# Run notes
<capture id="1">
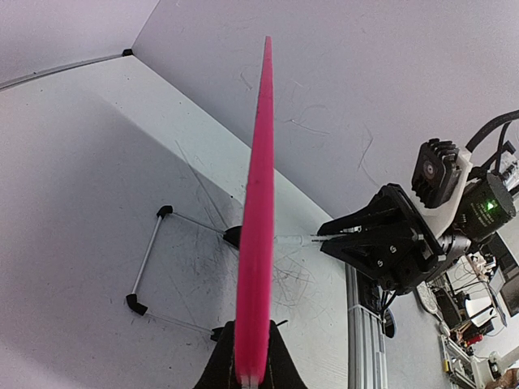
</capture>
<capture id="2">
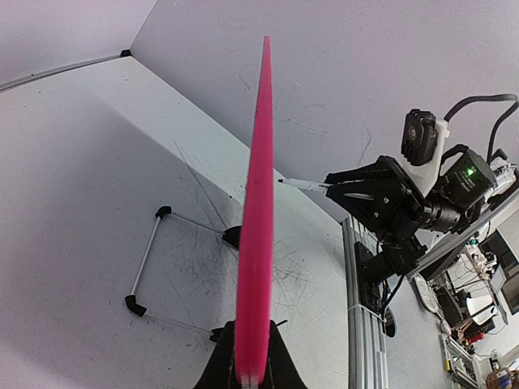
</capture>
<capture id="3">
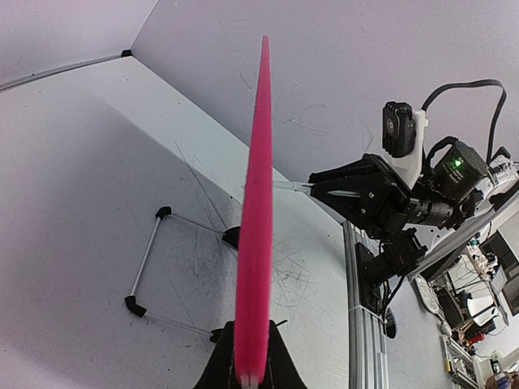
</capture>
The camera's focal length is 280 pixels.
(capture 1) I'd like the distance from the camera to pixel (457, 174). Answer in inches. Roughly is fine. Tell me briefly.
The camera is 7 inches from pixel (457, 174).
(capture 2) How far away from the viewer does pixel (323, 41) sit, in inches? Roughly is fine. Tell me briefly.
Depth: 21 inches.
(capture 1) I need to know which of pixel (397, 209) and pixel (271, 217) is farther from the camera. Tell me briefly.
Pixel (397, 209) lies farther out.
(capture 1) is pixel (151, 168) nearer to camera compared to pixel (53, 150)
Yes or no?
No
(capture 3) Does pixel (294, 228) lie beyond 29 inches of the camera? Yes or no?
No
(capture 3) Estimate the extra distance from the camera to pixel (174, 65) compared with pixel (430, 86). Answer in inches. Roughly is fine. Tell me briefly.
Pixel (174, 65) sits 4 inches further back.
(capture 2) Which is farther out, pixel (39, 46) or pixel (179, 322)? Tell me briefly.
Pixel (39, 46) is the farther one.
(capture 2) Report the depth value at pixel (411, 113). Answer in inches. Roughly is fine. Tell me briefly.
Estimated at 10 inches.
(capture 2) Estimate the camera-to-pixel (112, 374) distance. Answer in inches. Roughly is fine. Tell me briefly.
7 inches or so.
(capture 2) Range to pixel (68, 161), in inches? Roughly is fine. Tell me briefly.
Close to 12 inches.
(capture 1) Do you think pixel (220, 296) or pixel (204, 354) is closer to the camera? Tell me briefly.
Pixel (204, 354), it seems.
